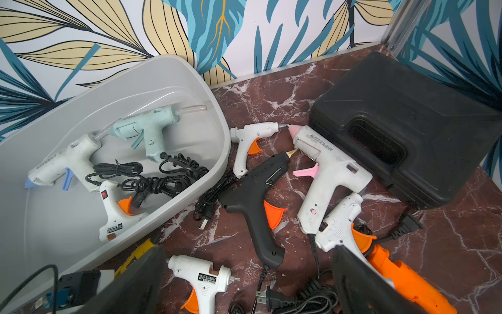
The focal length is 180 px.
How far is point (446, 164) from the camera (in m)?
0.251
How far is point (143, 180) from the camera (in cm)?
34.5
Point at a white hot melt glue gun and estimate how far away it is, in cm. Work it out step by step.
Pixel: (257, 131)
Edge pixels: (235, 127), (262, 152)
Apparent span = √((262 - 235)² + (152 - 127)²) = 37 px
Real span ≈ 7.7 cm
Distance from the camera = focal length · real span / apparent span = 180 · 7.7 / 37 = 37.5 cm
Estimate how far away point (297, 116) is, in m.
0.395
